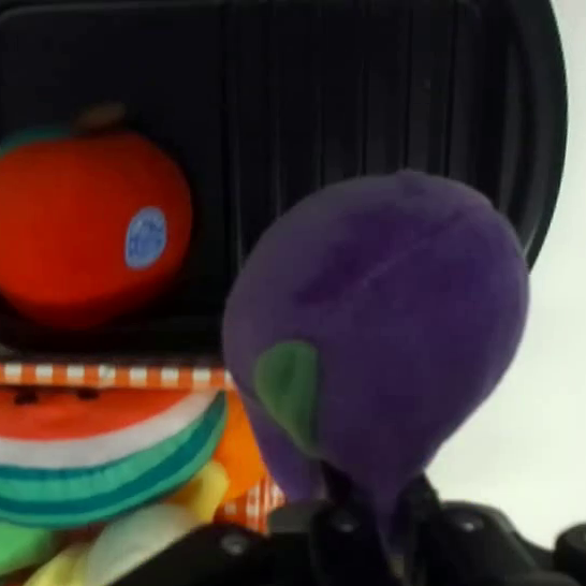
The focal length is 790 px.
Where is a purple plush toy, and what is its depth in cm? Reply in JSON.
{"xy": [376, 304], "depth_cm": 14.1}
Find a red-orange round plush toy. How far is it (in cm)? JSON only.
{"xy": [81, 194], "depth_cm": 27.9}
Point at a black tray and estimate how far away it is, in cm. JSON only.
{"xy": [295, 94], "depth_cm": 32.7}
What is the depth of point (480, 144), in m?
0.327
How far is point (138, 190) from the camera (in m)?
0.286
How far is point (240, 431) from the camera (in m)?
0.309
